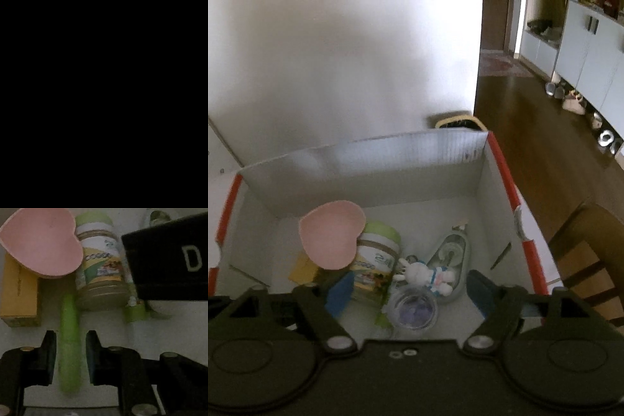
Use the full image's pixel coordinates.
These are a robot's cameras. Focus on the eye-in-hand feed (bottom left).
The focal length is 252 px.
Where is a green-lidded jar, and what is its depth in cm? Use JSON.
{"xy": [100, 268], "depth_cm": 19.5}
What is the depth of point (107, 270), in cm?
19.5
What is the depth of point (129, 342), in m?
0.208
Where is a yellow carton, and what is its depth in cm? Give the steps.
Position in the image: (20, 295)
Edge pixels: (1, 290), (39, 290)
Size in the image = 39 - 1 = 38 px
Actual size ~ 3.2 cm
Distance from the camera = focal length * actual size / size in the image = 252 * 3.2 / 38 = 21.2 cm
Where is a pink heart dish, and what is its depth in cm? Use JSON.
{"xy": [40, 241], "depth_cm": 19.6}
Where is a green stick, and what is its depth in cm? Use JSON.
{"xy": [69, 322], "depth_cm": 20.6}
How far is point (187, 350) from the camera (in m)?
0.203
